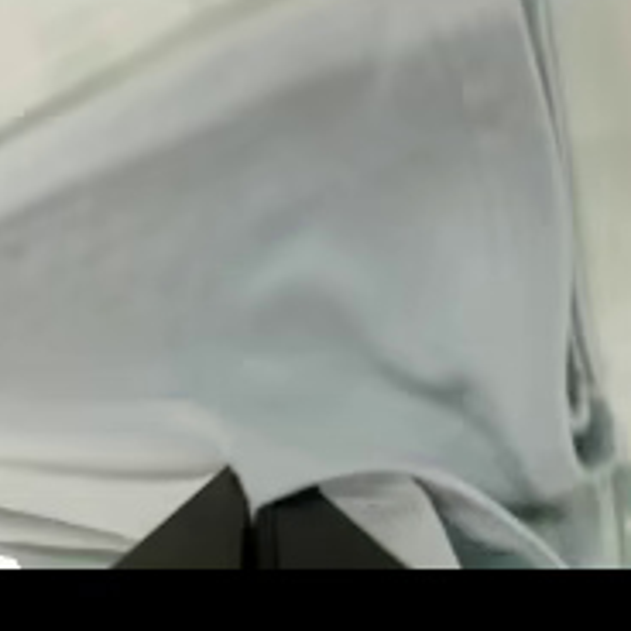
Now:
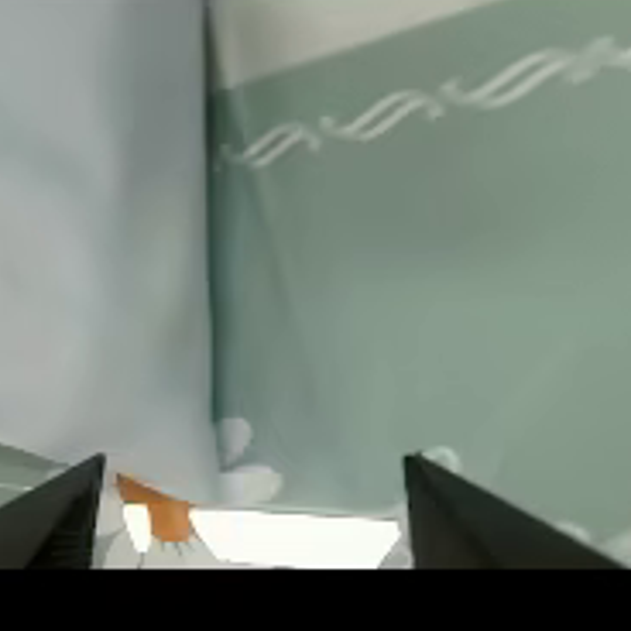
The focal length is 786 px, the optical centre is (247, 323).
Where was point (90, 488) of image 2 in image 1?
on the gripper
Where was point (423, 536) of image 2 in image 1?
on the gripper
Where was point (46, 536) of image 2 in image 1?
on the gripper
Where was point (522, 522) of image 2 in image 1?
on the gripper
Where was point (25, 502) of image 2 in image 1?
on the gripper
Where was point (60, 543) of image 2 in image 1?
on the gripper
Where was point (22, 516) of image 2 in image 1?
on the gripper
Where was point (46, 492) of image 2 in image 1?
on the gripper
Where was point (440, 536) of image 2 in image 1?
on the gripper
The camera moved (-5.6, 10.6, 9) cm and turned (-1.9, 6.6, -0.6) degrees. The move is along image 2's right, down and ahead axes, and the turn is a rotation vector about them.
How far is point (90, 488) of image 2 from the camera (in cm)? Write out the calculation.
Same point in image 1: it moves with the camera, so can't triangulate
Depth by eye ≈ 18.1 cm
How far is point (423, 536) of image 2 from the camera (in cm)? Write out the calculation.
Same point in image 1: it moves with the camera, so can't triangulate
Depth by eye ≈ 18.1 cm
